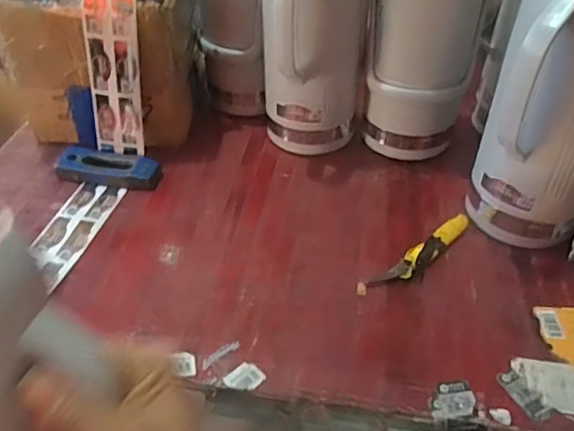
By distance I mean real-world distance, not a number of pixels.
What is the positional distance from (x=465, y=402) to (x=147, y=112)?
0.529 meters

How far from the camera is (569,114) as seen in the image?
53.0 cm

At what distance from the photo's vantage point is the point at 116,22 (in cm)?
67.3

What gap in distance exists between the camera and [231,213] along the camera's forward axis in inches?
27.31

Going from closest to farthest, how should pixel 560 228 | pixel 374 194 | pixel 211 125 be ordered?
pixel 560 228
pixel 374 194
pixel 211 125

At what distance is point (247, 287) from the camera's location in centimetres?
60.2

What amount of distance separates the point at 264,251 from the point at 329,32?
289mm

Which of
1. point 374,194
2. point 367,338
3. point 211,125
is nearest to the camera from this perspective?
point 367,338

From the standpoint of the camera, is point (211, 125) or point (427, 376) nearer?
point (427, 376)

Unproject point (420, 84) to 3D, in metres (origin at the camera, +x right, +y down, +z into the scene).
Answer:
(0.178, -0.175, 0.725)

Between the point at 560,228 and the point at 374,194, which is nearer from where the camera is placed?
the point at 560,228

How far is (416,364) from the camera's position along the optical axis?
53.5cm

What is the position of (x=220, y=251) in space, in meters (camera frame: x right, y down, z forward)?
(-0.078, 0.042, 0.643)

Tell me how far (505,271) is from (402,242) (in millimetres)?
120

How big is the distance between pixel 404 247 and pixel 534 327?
16.6 cm

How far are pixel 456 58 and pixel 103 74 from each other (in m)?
0.460

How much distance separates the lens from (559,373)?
52.4 cm

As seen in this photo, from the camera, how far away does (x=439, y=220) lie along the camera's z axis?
0.689 meters

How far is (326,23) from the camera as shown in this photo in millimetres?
669

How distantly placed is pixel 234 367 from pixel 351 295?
15.2 cm

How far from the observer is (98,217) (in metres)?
0.695

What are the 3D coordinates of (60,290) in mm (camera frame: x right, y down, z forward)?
(-248, 82, 593)

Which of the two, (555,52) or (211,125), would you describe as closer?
(555,52)
